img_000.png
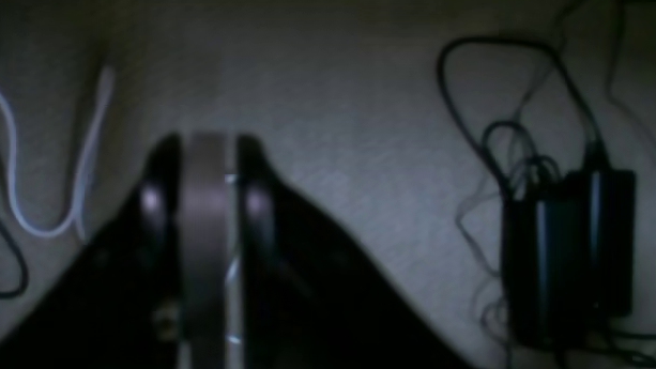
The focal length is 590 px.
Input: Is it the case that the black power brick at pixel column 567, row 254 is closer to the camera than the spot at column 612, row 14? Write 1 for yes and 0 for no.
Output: 1
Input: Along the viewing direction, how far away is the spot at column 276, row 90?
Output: 28.9 inches
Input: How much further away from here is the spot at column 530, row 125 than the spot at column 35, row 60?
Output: 10.4 inches
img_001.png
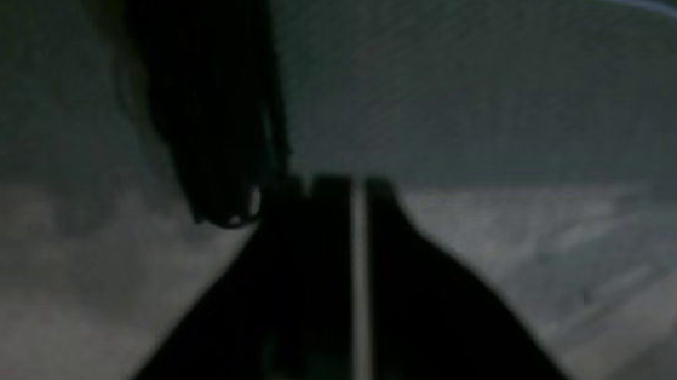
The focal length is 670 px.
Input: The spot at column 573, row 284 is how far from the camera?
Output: 32.5 inches
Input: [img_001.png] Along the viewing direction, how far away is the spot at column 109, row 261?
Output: 30.4 inches
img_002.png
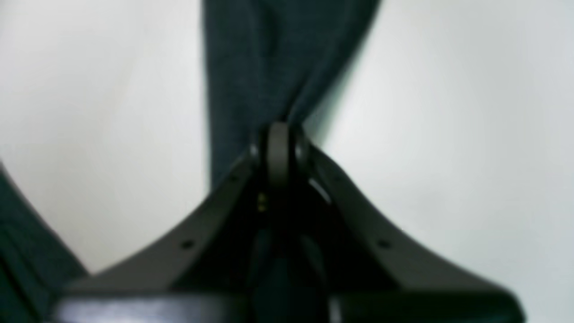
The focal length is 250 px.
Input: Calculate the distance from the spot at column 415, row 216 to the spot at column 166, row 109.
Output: 5.9 inches
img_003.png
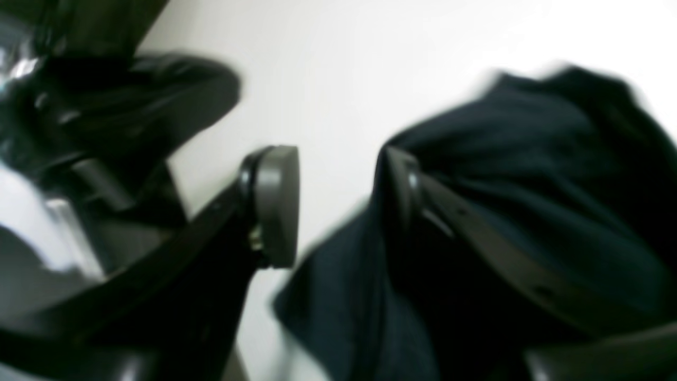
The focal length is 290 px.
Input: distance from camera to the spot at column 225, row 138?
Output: 10.0 inches
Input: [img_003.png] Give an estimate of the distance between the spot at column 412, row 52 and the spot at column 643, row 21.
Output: 4.1 inches
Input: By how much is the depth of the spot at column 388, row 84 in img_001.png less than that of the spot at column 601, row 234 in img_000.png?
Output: 6.4 inches
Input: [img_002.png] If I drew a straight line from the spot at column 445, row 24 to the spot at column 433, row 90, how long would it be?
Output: 1.4 inches
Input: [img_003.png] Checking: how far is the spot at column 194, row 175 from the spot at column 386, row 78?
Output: 7.4 inches
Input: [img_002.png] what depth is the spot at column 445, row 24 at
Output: 4.8 inches
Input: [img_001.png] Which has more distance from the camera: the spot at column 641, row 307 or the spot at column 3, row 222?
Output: The spot at column 641, row 307
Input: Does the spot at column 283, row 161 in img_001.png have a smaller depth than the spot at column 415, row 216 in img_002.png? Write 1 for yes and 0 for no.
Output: 0
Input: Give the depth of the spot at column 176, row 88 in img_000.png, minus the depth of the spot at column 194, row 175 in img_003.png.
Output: 16.5 inches
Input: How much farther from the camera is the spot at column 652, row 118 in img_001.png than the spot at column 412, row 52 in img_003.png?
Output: 20.1 inches
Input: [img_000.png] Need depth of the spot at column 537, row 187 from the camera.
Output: 34.1 inches
